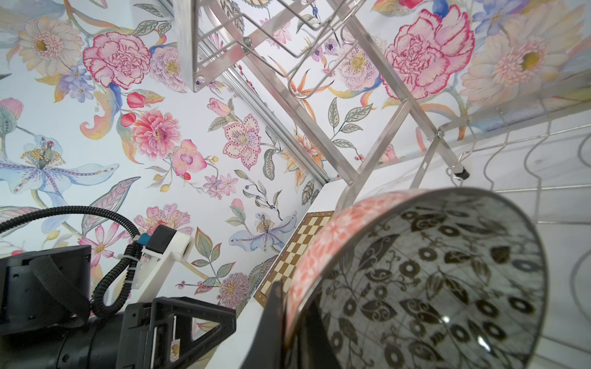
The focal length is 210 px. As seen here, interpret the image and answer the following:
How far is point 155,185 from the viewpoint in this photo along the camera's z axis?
55.8 cm

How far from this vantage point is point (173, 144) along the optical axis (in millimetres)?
593

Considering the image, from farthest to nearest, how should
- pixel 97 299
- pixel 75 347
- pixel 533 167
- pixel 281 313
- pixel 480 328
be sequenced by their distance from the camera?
pixel 533 167, pixel 97 299, pixel 75 347, pixel 480 328, pixel 281 313

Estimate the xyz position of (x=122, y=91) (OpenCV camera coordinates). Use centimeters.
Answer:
(-44.9, -21.6, 55.7)

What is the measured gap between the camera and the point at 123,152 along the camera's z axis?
0.537m

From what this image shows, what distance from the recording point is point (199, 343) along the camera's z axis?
0.199 meters

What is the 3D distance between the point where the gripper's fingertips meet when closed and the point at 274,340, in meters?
0.030

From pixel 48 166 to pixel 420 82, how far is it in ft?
2.694

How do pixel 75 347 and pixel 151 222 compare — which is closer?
pixel 75 347

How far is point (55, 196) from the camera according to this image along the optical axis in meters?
0.466

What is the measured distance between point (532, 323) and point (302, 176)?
0.689m

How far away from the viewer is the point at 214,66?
0.178 meters

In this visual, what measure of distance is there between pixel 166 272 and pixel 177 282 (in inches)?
14.43

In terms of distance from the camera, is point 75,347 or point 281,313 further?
point 75,347

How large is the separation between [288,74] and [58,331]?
58.7 cm

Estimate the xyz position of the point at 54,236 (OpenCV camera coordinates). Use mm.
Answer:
(-517, 123, 455)

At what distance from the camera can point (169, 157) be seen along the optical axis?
0.584 m

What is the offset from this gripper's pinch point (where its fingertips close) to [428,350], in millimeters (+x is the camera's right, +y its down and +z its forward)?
(70, 31, 9)

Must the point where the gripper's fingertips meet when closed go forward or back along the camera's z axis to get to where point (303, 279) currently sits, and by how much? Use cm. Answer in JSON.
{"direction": "back", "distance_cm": 2.4}

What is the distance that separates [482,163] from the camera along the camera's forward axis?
0.314 metres

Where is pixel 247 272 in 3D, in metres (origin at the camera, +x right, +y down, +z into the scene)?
(-0.126, 0.271, 0.628)

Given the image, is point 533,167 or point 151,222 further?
point 151,222

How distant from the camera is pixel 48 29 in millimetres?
506

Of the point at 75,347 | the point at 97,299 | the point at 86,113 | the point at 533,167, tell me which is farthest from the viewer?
the point at 86,113

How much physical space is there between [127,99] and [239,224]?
447 mm

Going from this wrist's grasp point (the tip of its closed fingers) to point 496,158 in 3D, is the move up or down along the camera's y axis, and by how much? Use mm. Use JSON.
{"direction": "up", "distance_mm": 76}

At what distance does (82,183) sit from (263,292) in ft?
1.605
